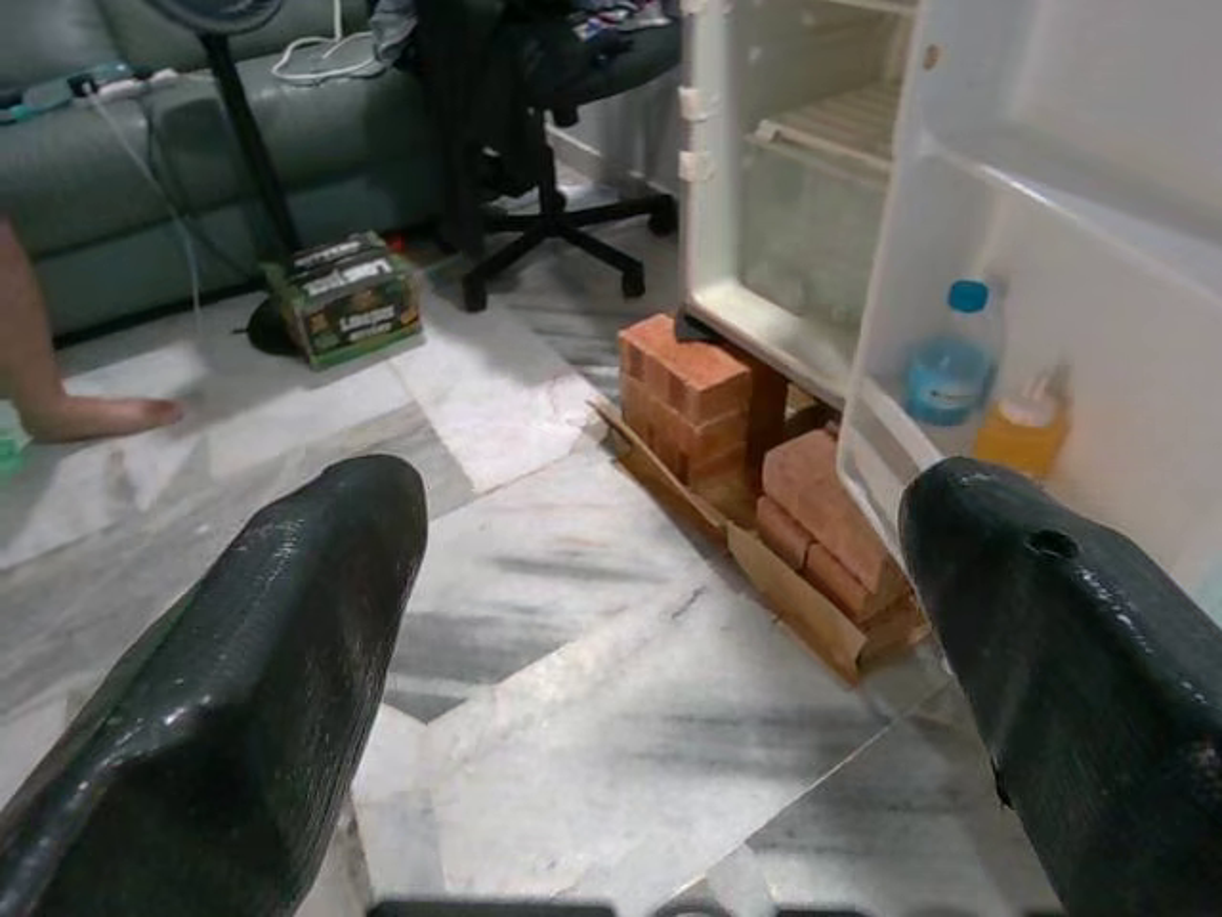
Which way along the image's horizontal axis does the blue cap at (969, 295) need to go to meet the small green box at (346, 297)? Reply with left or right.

left

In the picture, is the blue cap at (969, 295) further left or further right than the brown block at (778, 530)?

right

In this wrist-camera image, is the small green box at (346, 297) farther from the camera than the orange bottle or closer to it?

farther

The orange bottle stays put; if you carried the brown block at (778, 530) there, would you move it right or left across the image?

right

